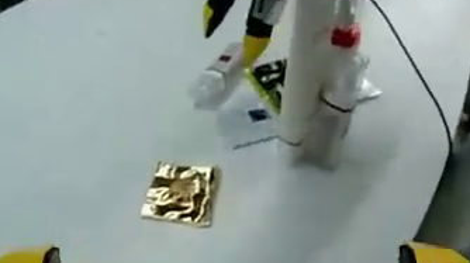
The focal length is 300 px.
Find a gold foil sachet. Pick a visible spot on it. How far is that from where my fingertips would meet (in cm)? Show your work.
Where the fingertips would meet: pixel (213, 238), depth ≈ 12.4 cm
Gold foil sachet: pixel (180, 194), depth ≈ 27.1 cm
Ahead = object depth − fingertip depth = 27.1 − 12.4 = 14.7 cm
Right of the fingertips ≈ -3.4 cm
Down from the fingertips ≈ 1.6 cm
Straight-line distance = √(ahead² + right² + down²) = √(14.7² + (-3.4)² + 1.6²) = 15.2 cm
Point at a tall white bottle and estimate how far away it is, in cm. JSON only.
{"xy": [310, 58], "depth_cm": 20.7}
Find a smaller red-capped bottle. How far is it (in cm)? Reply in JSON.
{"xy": [338, 97], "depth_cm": 22.6}
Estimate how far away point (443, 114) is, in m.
0.336
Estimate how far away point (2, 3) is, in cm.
226.5
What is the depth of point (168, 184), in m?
0.280
